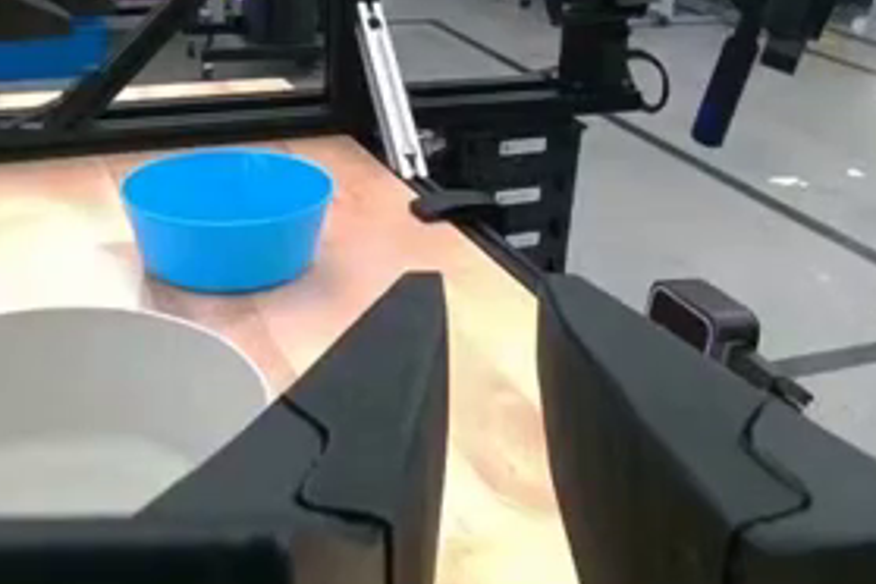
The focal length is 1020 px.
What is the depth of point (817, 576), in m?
0.049
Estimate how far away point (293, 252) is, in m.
0.567
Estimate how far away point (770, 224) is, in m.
3.043
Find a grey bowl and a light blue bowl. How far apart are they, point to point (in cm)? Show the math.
Grey bowl: pixel (36, 409), depth ≈ 40.0 cm
Light blue bowl: pixel (202, 237), depth ≈ 54.1 cm
Difference across the image ≈ 6.8 cm
Depth difference = 54.1 − 40.0 = 14.1 cm
Total distance = √(difference across the image² + depth difference²) = √(6.8² + 14.1²) = 15.7 cm
